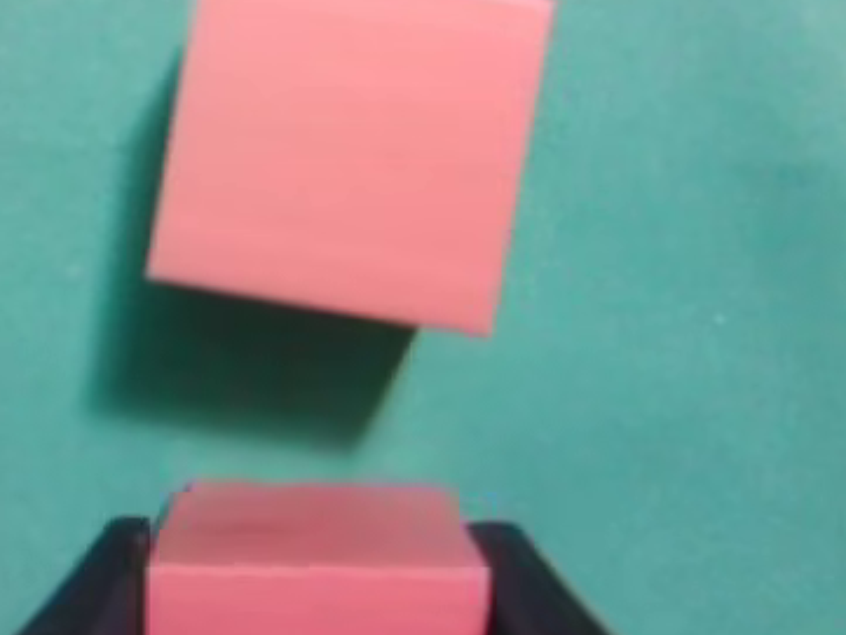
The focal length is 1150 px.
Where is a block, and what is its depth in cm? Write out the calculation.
Position in the image: (348, 134)
Endpoints: (177, 103), (521, 165)
Span in pixels = √((521 − 177)² + (165 − 103)²) = 350 px
Physical span ≈ 3.0 cm
Distance = focal length × physical span / span in pixels = 1150 × 3.0 / 350 = 9.9 cm
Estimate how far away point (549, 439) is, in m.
0.13
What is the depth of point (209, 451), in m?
0.13
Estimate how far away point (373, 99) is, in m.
0.10
